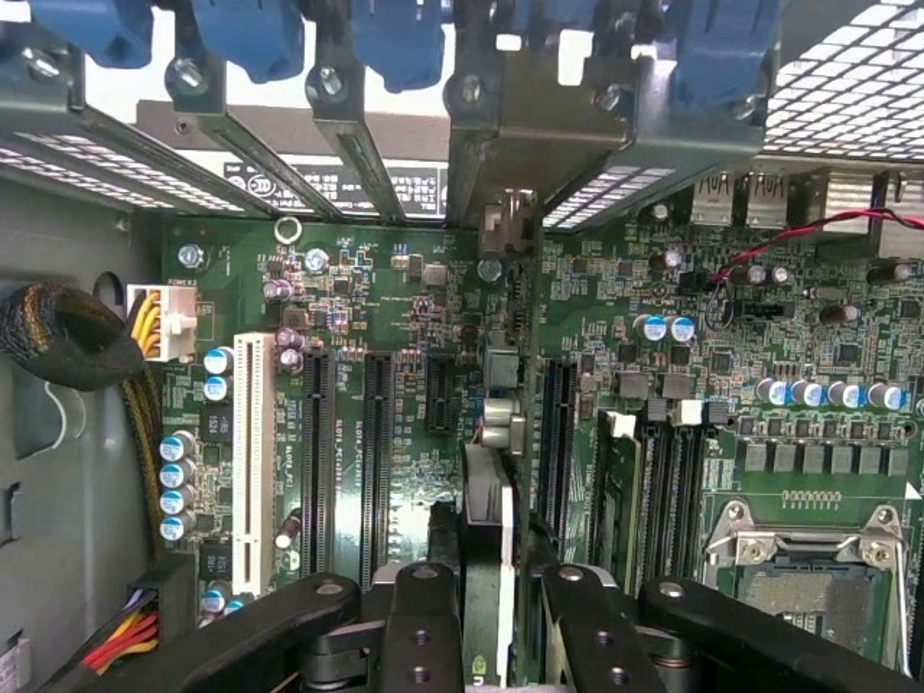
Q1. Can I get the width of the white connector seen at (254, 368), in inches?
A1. 0.5in

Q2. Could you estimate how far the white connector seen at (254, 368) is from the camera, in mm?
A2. 182mm

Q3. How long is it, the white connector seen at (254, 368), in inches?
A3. 3.4in

